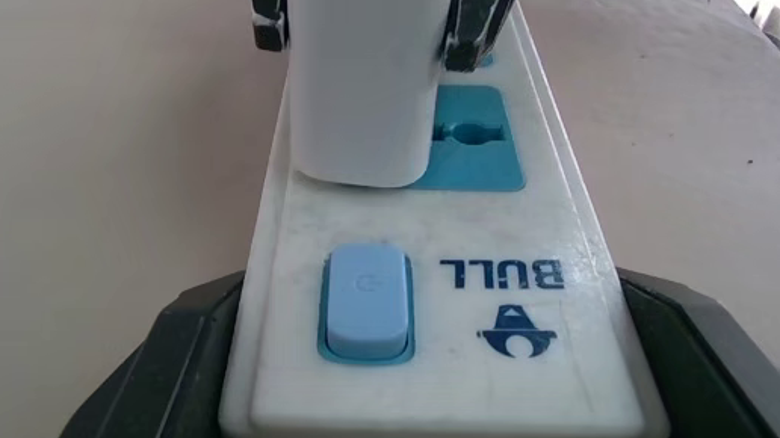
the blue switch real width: 0.5 inches
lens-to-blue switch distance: 3.3 inches
